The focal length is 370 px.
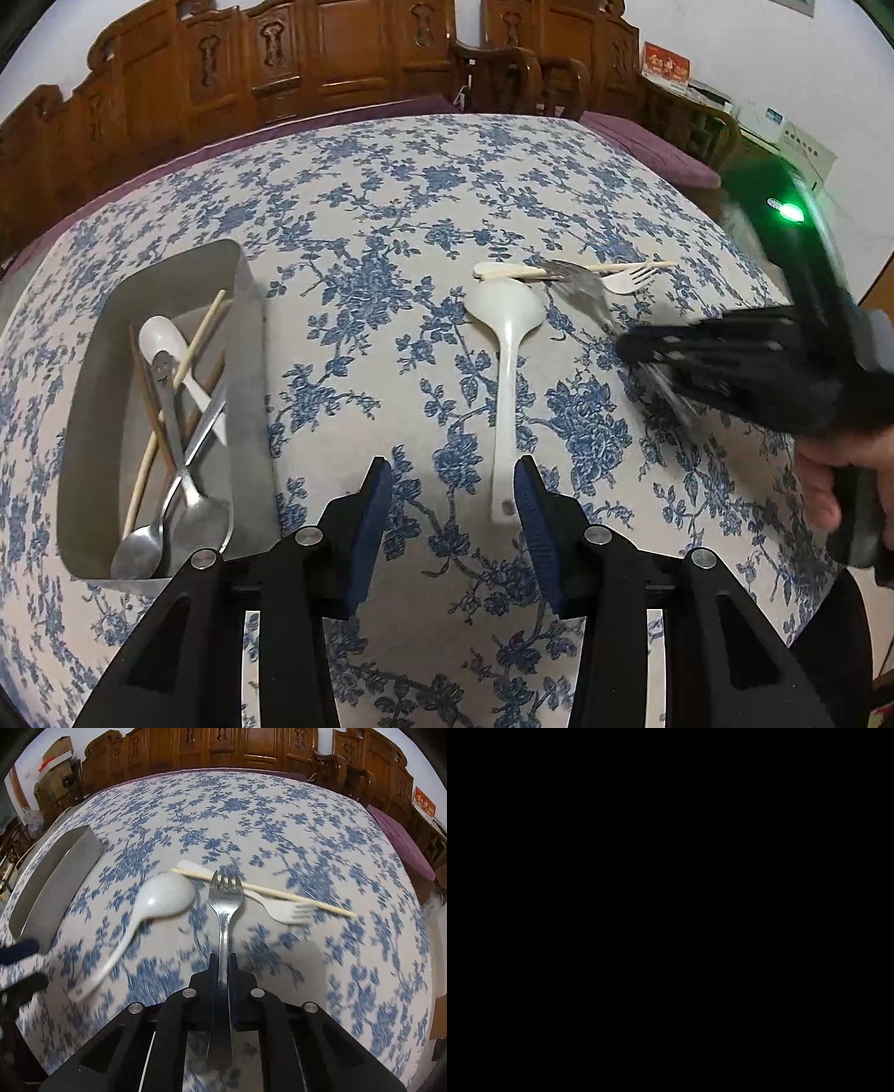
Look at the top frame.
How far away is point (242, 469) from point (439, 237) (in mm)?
237

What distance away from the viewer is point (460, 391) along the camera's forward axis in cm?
20.7

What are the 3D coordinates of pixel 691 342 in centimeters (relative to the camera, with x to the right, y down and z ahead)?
(12.4, -1.2, 15.6)

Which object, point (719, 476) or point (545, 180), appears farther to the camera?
point (545, 180)

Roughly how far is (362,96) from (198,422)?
118.0 centimetres

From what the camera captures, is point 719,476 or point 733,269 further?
point 733,269

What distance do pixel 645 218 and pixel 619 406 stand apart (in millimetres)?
277

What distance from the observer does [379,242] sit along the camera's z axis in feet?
0.940

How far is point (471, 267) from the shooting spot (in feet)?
0.897

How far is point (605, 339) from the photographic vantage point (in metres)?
0.237

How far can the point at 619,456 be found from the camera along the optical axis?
0.186 meters

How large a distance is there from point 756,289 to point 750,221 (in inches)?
12.69

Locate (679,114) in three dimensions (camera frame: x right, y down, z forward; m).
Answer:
(0.865, -0.948, 0.925)

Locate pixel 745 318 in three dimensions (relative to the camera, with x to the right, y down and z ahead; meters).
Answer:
(0.175, -0.029, 0.161)

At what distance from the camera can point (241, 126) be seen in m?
0.853

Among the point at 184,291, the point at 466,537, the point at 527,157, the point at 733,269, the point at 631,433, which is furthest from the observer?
the point at 527,157

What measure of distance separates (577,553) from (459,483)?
111mm

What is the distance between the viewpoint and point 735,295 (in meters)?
0.288

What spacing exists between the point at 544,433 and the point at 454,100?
115.3cm

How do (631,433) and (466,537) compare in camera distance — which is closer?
(466,537)

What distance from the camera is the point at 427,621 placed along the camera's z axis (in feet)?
0.437

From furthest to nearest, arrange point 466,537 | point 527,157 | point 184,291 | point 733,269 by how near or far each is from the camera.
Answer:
point 527,157 → point 733,269 → point 184,291 → point 466,537

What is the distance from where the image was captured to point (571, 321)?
0.802 ft
